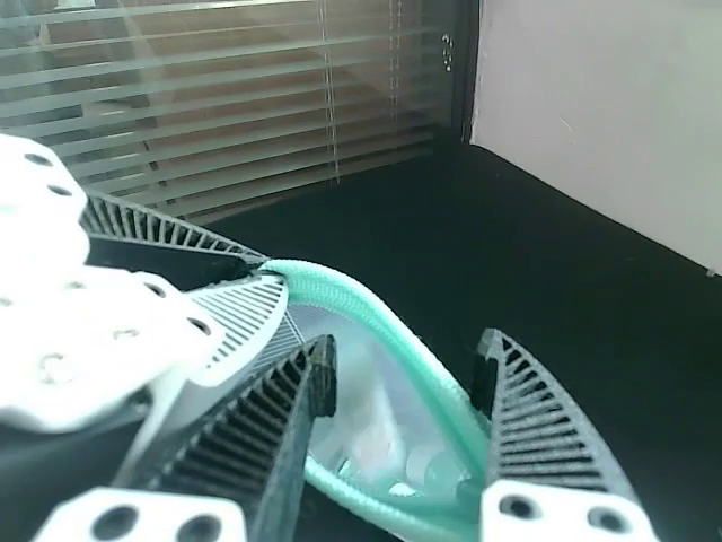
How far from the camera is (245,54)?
0.620 m

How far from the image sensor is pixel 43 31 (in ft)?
1.675

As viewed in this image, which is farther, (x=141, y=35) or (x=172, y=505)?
(x=141, y=35)

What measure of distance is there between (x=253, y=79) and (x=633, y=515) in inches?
25.44

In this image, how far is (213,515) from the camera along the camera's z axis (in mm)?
73

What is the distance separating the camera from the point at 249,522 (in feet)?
0.255

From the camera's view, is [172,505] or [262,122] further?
[262,122]

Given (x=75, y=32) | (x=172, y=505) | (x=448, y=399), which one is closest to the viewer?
(x=172, y=505)

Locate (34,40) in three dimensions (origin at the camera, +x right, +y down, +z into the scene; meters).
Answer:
(-0.322, -0.225, 0.511)

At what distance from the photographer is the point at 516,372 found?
11.4 centimetres

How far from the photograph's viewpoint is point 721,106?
0.474 m

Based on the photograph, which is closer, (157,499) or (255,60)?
(157,499)

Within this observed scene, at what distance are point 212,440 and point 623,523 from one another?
0.221 feet

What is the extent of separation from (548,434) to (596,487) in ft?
0.043

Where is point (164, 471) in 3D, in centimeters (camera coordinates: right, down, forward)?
(-3.2, 3.4, 8.5)

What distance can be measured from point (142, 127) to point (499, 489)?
623mm

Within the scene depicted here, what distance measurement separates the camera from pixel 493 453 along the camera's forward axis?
90 millimetres

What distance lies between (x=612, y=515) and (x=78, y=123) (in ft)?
2.080

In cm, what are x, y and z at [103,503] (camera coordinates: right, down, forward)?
(-3.6, 3.4, 7.4)

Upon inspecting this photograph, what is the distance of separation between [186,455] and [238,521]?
0.021 metres

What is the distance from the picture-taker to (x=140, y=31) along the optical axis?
21.73 inches

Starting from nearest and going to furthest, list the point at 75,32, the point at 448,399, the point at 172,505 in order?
1. the point at 172,505
2. the point at 448,399
3. the point at 75,32

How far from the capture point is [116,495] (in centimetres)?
7.5
